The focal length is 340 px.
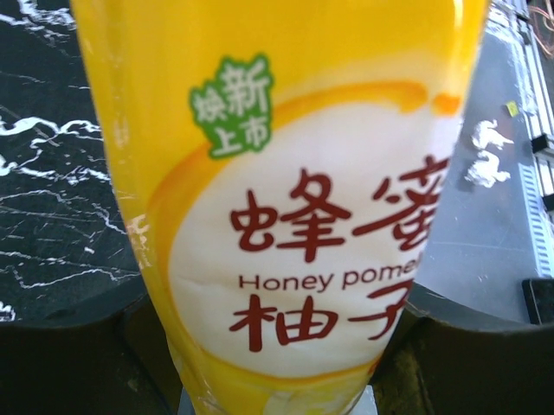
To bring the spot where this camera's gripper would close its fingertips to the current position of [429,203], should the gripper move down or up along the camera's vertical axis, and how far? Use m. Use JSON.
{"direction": "up", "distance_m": 0.021}

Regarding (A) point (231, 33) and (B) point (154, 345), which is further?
(B) point (154, 345)

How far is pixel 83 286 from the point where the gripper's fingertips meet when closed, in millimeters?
229

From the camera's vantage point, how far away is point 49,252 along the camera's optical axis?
0.965ft

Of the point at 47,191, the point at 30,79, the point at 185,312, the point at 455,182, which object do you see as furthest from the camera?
the point at 455,182

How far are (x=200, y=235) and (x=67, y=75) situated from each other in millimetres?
381

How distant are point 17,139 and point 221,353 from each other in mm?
347

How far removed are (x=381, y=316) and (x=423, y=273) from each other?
0.399 m

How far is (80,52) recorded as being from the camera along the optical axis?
35.9cm

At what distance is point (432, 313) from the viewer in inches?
3.05

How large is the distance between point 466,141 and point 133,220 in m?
0.584

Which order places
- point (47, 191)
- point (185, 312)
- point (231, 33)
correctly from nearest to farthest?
point (231, 33), point (185, 312), point (47, 191)

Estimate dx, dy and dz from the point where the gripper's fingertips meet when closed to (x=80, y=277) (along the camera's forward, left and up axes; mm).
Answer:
(147, 174, -40)

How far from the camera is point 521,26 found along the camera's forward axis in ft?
2.375

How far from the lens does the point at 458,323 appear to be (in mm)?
68

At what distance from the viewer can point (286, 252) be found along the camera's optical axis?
0.194 ft

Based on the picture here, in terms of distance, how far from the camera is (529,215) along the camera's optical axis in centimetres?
53.9

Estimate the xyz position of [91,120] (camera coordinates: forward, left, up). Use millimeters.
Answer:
(341, 191, 92)

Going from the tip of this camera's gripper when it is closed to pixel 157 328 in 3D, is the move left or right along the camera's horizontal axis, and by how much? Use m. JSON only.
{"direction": "left", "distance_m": 0.032}

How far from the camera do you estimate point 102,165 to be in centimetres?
33.2

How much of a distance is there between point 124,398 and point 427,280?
0.420 metres

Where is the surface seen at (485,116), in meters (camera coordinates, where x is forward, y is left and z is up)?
(0.573, -0.355, 0.162)

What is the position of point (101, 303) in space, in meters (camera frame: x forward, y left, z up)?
(0.084, 0.044, -0.023)

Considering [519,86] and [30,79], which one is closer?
[30,79]

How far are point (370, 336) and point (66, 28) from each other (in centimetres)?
44.2

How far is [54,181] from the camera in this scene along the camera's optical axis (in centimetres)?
31.2

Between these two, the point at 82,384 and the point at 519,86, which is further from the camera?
the point at 519,86
